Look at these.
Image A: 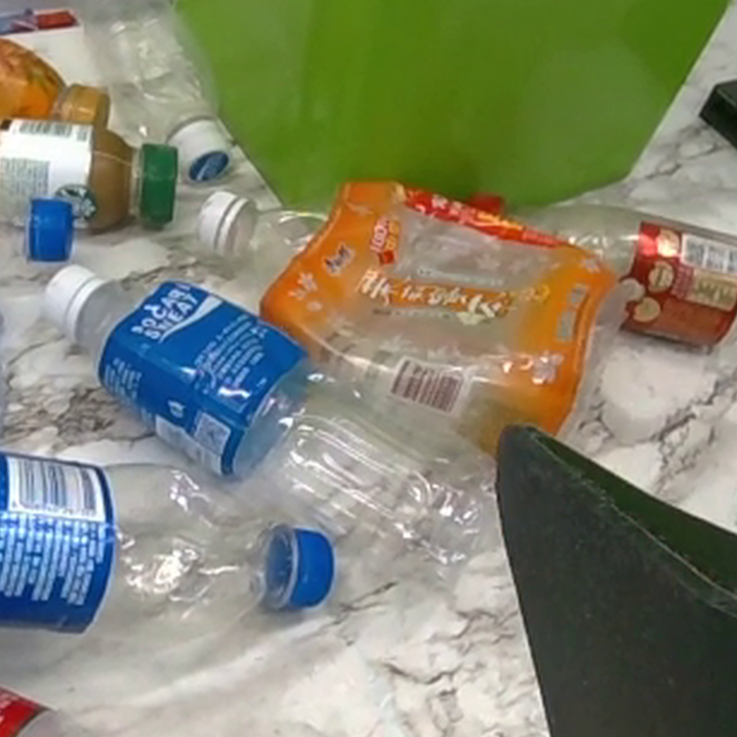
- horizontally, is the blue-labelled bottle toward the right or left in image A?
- Left
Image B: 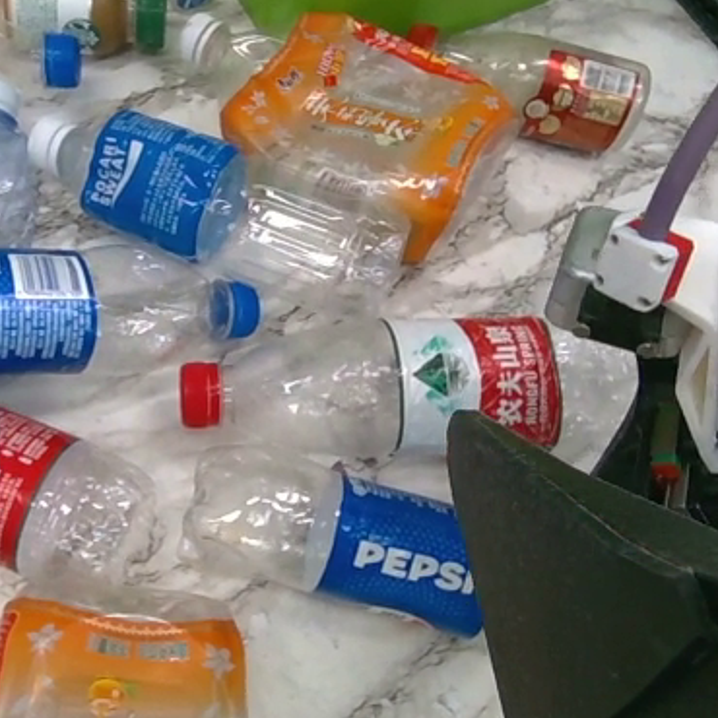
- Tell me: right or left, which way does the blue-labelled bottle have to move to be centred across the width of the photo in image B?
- Right
